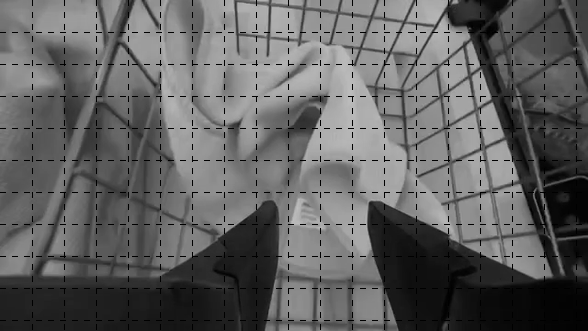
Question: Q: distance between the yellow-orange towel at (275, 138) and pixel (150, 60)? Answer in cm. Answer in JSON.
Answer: {"answer_cm": 15.2}

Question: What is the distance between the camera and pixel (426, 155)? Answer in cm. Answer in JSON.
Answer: {"answer_cm": 25.8}

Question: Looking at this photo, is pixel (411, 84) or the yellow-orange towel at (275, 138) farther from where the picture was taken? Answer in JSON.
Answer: {"answer": "pixel (411, 84)"}

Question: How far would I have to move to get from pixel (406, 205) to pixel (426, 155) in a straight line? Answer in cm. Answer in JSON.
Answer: {"answer_cm": 8.2}

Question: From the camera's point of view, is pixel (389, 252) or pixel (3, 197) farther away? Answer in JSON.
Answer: {"answer": "pixel (3, 197)"}

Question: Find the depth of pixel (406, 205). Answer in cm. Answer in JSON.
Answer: {"answer_cm": 19.6}

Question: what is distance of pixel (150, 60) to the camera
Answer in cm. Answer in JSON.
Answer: {"answer_cm": 26.5}

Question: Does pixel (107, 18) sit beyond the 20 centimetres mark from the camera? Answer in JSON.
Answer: {"answer": true}

